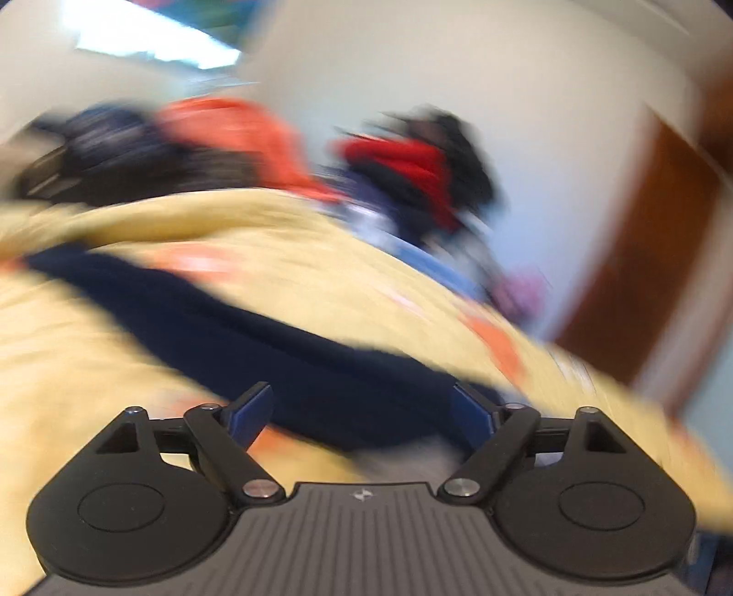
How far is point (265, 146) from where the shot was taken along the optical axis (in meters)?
0.68

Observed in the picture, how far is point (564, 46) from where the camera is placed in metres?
1.53

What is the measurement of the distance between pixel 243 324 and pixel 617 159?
97.66 inches

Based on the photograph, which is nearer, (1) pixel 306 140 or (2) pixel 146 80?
(2) pixel 146 80

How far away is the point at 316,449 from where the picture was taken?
0.18 m

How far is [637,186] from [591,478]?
8.272 feet

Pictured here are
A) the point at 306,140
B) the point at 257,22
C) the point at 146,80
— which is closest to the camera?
the point at 146,80

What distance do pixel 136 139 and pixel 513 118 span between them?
2.16m

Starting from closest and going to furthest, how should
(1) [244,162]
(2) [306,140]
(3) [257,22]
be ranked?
1. (1) [244,162]
2. (3) [257,22]
3. (2) [306,140]

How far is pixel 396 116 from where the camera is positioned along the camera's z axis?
1.72 metres

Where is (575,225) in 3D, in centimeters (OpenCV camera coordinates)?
(139.6, -52.1, 189.2)

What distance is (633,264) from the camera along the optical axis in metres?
1.76

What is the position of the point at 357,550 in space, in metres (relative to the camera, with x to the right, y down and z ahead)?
(-0.001, 0.038, 0.044)

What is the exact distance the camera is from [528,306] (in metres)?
1.83

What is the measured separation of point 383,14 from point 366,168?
5.238ft

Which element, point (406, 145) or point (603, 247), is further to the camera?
point (603, 247)

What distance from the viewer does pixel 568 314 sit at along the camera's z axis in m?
2.02

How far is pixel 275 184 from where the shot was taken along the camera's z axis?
2.131 ft

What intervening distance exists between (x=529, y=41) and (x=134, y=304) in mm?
2653

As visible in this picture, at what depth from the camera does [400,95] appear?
2.05m

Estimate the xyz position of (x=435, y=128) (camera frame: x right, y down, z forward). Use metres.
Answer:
(0.383, -0.915, 1.587)

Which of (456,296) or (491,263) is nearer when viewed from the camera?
(456,296)

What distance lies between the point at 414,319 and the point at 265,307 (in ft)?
0.61
